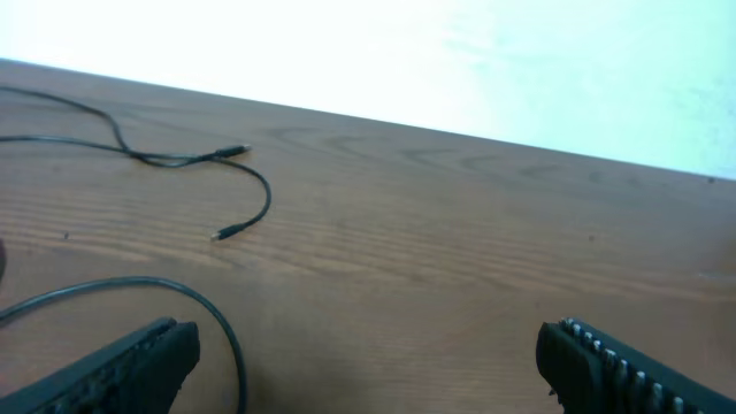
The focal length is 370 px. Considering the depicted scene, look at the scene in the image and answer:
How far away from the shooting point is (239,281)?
30.9cm

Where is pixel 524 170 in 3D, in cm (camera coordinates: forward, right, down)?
(59.4, 24.5, -5.9)

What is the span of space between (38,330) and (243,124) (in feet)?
1.112

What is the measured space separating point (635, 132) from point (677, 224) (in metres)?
0.203

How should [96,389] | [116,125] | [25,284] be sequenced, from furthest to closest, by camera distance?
[116,125], [25,284], [96,389]

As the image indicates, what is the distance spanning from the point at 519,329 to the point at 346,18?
1.492 feet

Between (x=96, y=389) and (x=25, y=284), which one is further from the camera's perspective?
(x=25, y=284)

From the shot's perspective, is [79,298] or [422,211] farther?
[422,211]

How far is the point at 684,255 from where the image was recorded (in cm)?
49.7

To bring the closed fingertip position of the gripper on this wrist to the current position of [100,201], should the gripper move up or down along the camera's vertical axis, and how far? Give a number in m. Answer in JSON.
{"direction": "up", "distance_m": 0.039}

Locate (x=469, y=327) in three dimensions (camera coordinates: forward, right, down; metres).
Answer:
(0.324, 0.086, 0.104)

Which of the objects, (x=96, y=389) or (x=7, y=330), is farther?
(x=7, y=330)

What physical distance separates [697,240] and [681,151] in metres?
0.275

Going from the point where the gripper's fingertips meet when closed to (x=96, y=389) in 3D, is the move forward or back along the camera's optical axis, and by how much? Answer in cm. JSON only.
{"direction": "back", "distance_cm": 3.0}

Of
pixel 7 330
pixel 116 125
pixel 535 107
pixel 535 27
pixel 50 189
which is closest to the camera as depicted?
pixel 7 330

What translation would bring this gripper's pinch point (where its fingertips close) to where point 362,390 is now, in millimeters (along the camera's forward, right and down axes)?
(164, -5, 94)

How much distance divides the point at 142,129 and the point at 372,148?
0.970ft

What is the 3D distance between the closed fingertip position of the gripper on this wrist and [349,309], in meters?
0.222

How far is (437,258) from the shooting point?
1.266 feet

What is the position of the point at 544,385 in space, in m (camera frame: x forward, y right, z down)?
(0.294, 0.138, 0.141)

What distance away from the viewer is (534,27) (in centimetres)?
55.6

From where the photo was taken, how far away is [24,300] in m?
0.257

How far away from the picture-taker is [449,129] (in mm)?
645

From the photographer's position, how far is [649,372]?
6.7 centimetres

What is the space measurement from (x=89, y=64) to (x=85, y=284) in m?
0.416

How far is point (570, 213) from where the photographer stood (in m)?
0.519

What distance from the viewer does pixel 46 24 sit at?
499mm
